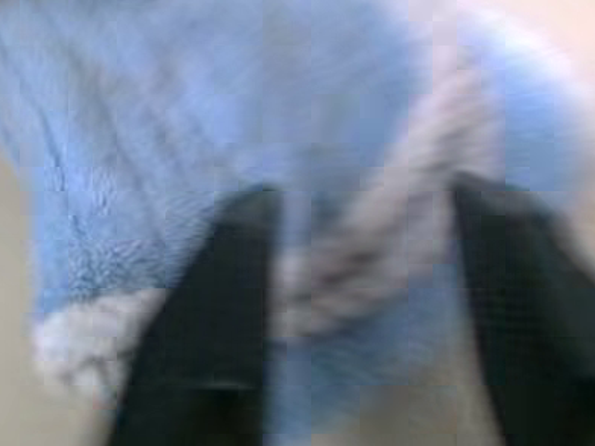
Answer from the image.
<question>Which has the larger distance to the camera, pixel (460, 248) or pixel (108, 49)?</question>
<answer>pixel (108, 49)</answer>
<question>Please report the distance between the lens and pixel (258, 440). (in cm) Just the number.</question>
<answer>6.9</answer>
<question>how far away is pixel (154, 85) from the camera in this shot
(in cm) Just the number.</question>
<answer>13.9</answer>
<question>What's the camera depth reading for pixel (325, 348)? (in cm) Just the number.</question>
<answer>10.3</answer>
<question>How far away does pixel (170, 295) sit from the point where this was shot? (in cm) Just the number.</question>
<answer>7.2</answer>
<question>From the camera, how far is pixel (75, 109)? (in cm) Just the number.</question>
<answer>12.9</answer>
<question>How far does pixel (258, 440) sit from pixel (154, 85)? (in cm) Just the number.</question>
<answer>9.5</answer>
